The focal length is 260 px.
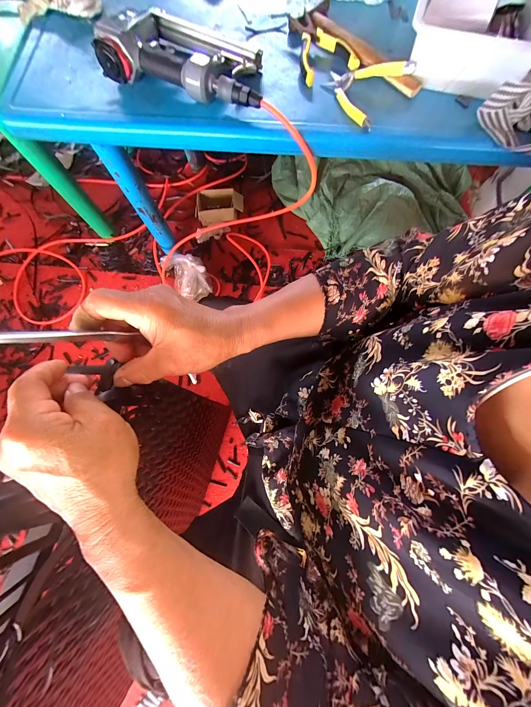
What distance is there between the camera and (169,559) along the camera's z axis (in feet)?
0.551

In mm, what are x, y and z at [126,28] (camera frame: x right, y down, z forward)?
(-232, -545, 444)

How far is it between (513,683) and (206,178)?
4.657 ft

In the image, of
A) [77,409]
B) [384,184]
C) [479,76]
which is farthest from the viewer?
[384,184]

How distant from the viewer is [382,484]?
188 millimetres

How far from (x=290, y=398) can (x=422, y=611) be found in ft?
0.767

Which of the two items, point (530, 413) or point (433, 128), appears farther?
point (433, 128)

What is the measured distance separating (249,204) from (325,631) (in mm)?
1158

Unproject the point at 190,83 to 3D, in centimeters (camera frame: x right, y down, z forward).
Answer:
(-12.6, -45.7, 44.9)

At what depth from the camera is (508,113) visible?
0.418 m

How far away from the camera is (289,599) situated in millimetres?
246

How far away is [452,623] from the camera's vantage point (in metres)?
0.138

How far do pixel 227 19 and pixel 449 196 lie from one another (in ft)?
2.347

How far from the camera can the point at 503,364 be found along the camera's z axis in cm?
14.5

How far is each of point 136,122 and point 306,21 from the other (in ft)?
1.274

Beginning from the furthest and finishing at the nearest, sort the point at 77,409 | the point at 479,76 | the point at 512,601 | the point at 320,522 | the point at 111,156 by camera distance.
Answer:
1. the point at 111,156
2. the point at 479,76
3. the point at 320,522
4. the point at 77,409
5. the point at 512,601

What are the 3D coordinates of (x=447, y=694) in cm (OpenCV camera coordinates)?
(8.8, 16.4, 12.7)

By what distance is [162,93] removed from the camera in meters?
0.479

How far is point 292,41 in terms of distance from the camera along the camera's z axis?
53.3cm

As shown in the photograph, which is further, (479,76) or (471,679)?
(479,76)

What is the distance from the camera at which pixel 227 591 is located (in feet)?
0.595

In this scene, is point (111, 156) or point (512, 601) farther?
point (111, 156)

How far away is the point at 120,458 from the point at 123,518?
0.116 ft
